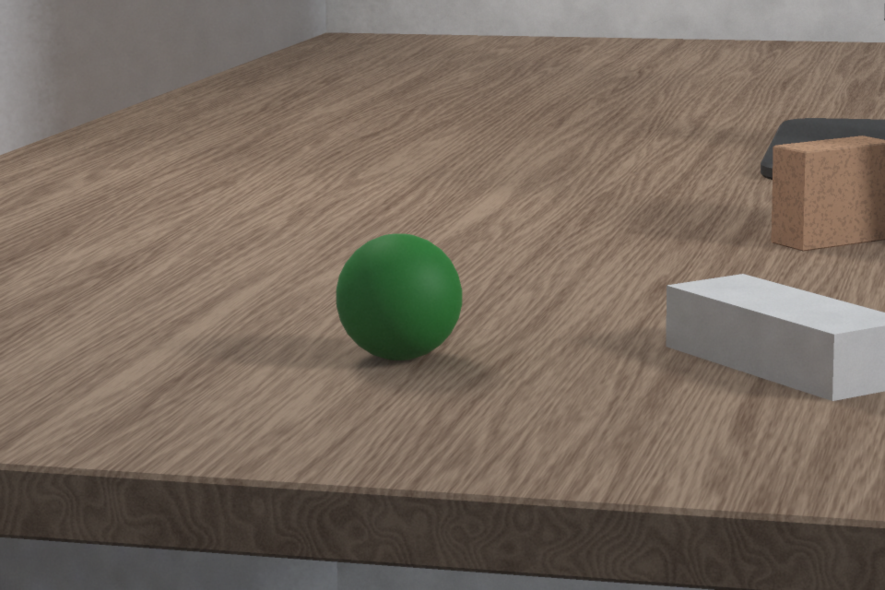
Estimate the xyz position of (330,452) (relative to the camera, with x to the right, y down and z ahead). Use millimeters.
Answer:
(-44, 61, 925)

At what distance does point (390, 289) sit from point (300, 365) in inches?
2.29

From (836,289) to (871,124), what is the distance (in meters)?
0.50

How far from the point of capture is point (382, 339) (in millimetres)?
1044

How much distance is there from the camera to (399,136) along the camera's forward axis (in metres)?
1.71

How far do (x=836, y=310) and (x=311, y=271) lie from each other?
332 millimetres

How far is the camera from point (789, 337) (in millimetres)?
1010

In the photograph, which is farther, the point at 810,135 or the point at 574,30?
the point at 574,30

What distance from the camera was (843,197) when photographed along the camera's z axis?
130.2 cm

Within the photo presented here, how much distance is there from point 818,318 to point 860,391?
0.04 meters

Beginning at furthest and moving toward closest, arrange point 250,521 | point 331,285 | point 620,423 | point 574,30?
1. point 574,30
2. point 331,285
3. point 620,423
4. point 250,521

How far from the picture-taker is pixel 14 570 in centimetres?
170.1

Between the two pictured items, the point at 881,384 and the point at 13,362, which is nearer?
the point at 881,384

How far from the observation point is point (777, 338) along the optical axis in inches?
40.06

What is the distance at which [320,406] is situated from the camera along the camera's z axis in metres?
0.99

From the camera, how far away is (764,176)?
152.5cm

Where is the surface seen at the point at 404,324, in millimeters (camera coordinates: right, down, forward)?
(-17, 13, 1038)
